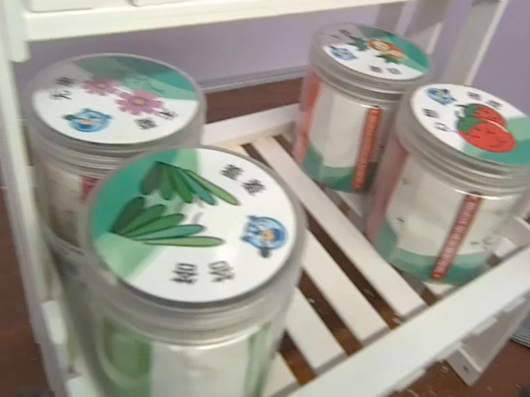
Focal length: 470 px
the jar near 469,149 real-world length: 11.0 cm
